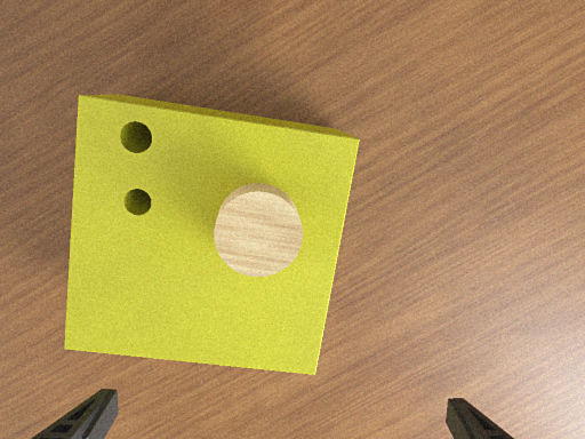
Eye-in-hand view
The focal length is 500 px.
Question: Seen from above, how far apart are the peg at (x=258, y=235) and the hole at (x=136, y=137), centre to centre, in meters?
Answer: 0.065 meters.

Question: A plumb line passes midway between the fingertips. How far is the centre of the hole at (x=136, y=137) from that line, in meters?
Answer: 0.095 meters.

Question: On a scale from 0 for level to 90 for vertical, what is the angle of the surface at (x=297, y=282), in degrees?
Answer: 0 degrees.

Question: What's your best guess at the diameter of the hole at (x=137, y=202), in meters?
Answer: 0.012 meters.

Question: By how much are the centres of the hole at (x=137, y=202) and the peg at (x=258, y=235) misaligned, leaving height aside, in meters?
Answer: 0.054 meters.

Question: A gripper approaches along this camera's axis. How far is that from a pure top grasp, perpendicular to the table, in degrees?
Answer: 15 degrees.

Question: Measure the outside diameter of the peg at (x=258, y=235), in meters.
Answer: 0.037 meters.

